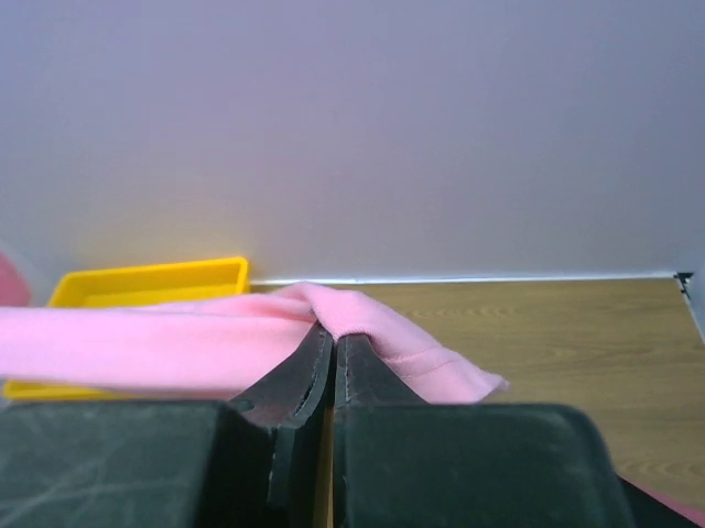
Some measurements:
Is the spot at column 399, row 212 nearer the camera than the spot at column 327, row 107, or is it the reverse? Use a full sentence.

Weighing the spot at column 399, row 212 against the spot at column 327, row 107 for camera distance, the nearer is the spot at column 327, row 107.

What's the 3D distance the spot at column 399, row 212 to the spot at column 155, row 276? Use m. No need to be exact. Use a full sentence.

distance from the spot at column 399, row 212 to the spot at column 155, row 276 is roughly 0.47 meters

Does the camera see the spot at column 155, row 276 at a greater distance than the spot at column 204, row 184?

yes

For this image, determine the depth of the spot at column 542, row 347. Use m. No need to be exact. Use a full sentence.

Relative to the camera, the spot at column 542, row 347 sits at a depth of 0.66 meters.

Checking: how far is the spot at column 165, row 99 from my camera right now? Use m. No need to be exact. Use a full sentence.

The spot at column 165, row 99 appears at a camera distance of 0.53 meters.

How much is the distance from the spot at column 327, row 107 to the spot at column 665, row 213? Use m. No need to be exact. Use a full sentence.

The distance of the spot at column 327, row 107 from the spot at column 665, row 213 is about 0.50 meters.

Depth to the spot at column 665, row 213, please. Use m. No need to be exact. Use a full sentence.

The distance from the camera to the spot at column 665, row 213 is 0.61 meters.

